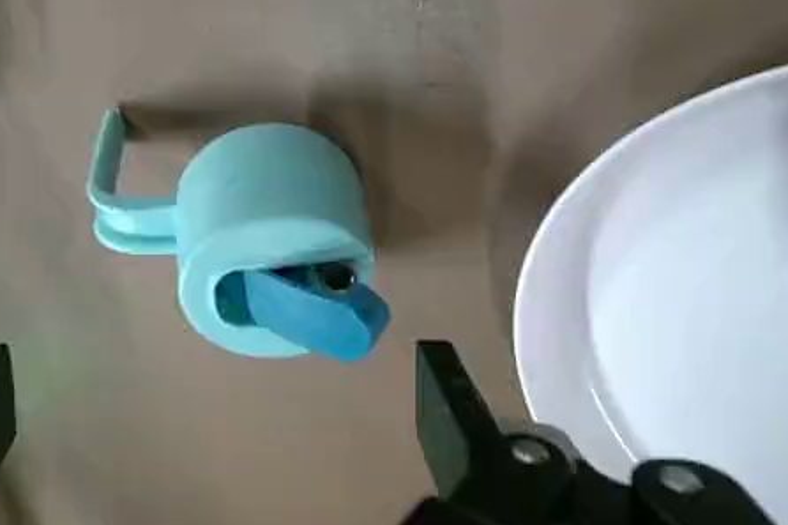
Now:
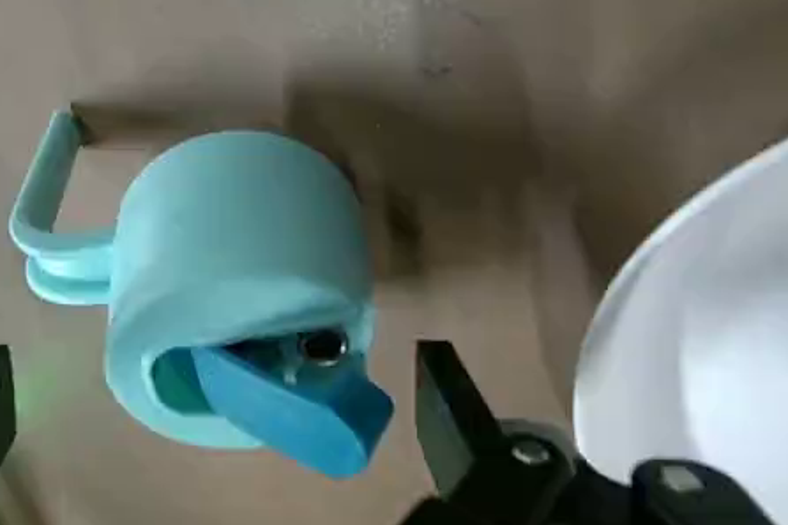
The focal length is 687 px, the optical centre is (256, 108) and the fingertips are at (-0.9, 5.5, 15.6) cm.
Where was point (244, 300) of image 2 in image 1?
[285, 237]
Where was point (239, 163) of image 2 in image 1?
[277, 144]
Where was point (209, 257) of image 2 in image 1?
[259, 207]
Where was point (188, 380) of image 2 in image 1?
[238, 302]
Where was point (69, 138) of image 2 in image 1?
[119, 132]
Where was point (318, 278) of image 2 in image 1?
[339, 225]
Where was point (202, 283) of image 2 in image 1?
[255, 225]
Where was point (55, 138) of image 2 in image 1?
[111, 129]
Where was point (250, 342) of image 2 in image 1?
[288, 267]
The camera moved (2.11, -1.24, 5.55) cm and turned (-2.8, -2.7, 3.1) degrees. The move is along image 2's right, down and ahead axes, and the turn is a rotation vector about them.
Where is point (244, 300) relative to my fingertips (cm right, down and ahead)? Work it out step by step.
In image 1: (285, 237)
Lens distortion: small
Corrected for the turn = (285, 237) rotated by (2.8, 2.7, -3.1) degrees = (323, 200)
Shift in y = 200 - 300 = -100 px
Pixels from centre = 200 - 108 = 92 px
Depth = (focal length · move down - pixels from centre · move ahead) / shift = (687 · (-1.24) - 92 · 5.55) / (-100) = (-851.88 - 510.6) / (-100) = -1362.48 / (-100) = 13.6 cm
Right of the camera = (x - centre x) · depth / focal length = (244 - 256) · 13.6 / 687 = -0.2 cm
Down from the camera = (y - centre y) · depth / focal length = (300 - 108) · 13.6 / 687 = 3.8 cm
From the fingertips = (right, down, depth) - fingertips = (-0.2, 3.8, 13.6) - (-0.9, 5.5, 15.6) = (0.7, -1.7, -2.0) cm
Is that point where the fingertips would close? no
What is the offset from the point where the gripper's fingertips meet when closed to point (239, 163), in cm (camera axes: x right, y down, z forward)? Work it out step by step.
In image 1: (277, 144)
Lens distortion: small
Corrected for the turn = (277, 144) rotated by (2.8, 2.7, -3.1) degrees = (310, 108)
Shift in x = 310 - 239 = 71 px
Pixels from centre = 310 - 256 = 54 px
Depth = (focal length · move right - pixels from centre · move ahead) / shift = (687 · 2.11 - 54 · 5.55) / 71 = (1449.57 - 299.7) / 71 = 1149.87 / 71 = 16.2 cm
Right of the camera = (x - centre x) · depth / focal length = (239 - 256) · 16.2 / 687 = -0.4 cm
Down from the camera = (y - centre y) · depth / focal length = (163 - 108) · 16.2 / 687 = 1.3 cm
From the fingertips = (right, down, depth) - fingertips = (-0.4, 1.3, 16.2) - (-0.9, 5.5, 15.6) = (0.5, -4.2, 0.6) cm
Is that point where the fingertips would close? no
